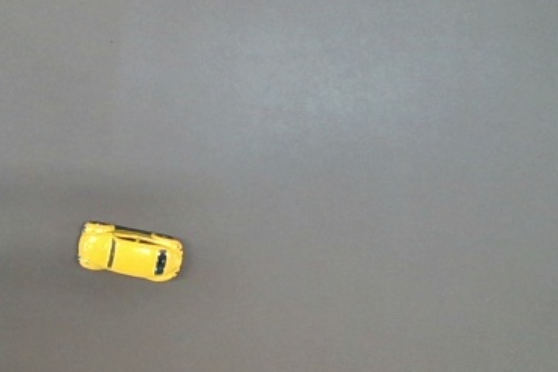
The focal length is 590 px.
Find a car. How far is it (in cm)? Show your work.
Location: (130, 253)
Edges: (77, 242), (181, 262)
Size in the image = √((181 − 77)² + (262 − 242)²) = 106 px
True size ≈ 10.7 cm
Depth = focal length × true size ÷ size in the image = 590 × 10.7 ÷ 106 = 59.6 cm
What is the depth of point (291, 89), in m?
0.592
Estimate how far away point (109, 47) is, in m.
0.591
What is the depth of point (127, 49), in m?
0.591
